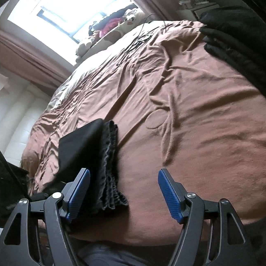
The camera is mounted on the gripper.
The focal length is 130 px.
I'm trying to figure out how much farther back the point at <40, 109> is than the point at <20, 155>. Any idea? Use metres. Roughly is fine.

0.48 m

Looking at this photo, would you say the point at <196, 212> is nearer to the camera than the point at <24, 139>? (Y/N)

Y

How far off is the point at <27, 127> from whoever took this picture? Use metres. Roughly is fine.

1.16 m

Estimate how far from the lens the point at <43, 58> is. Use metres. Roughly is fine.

1.16 m

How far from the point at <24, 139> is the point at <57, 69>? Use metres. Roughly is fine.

0.97 m

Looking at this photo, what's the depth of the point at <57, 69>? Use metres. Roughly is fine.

1.33 m

